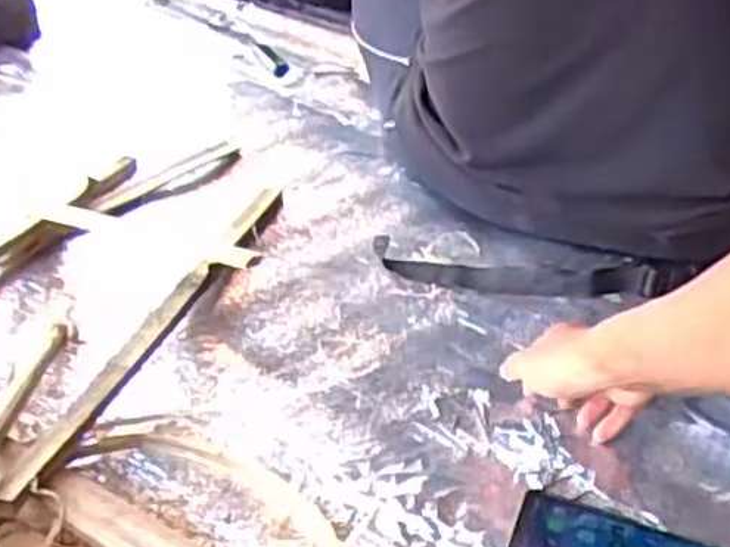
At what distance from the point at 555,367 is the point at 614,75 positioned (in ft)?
1.328

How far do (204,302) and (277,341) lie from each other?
0.067 metres

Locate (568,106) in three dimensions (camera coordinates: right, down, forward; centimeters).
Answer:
(18.9, -15.4, 89.9)

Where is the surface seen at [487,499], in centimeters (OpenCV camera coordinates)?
(7.7, 14.2, 60.6)

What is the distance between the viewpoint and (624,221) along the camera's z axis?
0.893 meters

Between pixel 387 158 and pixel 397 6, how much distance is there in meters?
0.193

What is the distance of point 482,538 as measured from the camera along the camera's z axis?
1.897 feet

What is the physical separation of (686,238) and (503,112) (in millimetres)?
211

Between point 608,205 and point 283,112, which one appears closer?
point 608,205

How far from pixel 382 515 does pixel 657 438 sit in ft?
0.725

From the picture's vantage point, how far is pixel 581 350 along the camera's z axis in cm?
58.1

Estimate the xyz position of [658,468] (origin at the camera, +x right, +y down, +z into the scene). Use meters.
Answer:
(0.203, 0.135, 0.660)

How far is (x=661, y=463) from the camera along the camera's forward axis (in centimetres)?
66.4

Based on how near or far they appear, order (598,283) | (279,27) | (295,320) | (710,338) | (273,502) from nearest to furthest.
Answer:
(710,338)
(273,502)
(295,320)
(598,283)
(279,27)

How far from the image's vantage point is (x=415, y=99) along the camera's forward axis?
0.962 m

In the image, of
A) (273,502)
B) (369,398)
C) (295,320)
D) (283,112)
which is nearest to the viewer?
(273,502)

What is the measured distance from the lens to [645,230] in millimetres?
900

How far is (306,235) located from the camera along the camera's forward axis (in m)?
0.907

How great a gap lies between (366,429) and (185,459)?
121mm

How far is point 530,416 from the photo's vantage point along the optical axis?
0.696 metres

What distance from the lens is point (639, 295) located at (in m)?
0.859

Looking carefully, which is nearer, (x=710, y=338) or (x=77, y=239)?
(x=710, y=338)

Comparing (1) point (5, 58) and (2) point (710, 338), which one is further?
(1) point (5, 58)
